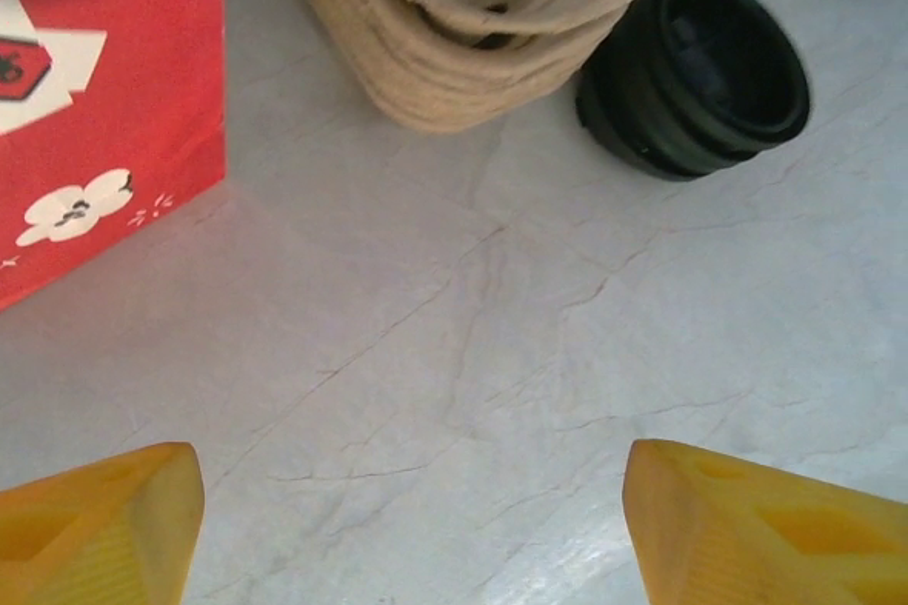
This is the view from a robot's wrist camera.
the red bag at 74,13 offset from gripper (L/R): 6 centimetres to the left
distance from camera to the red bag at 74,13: 11 centimetres
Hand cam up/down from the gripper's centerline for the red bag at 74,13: Up
